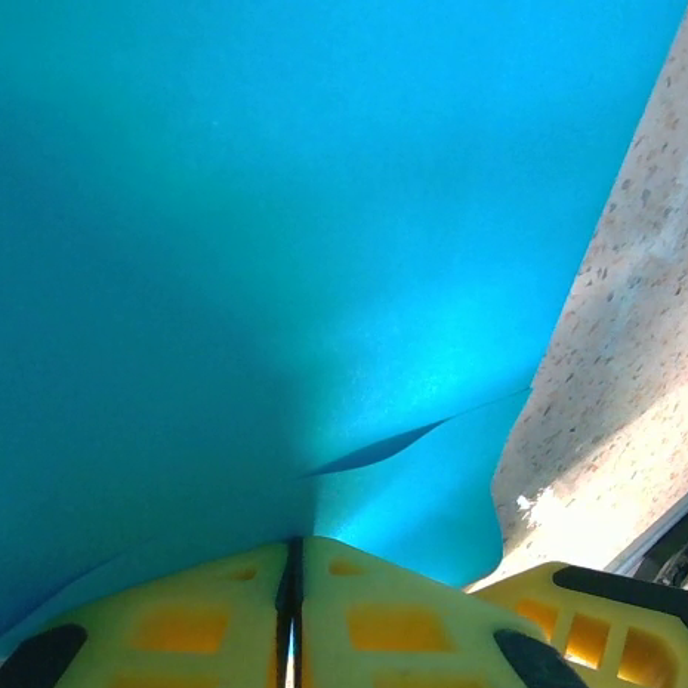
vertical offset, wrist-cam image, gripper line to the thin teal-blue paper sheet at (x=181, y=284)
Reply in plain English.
Moving 5.4 centimeters up aligns it.
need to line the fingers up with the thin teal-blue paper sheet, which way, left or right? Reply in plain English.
The answer is left.
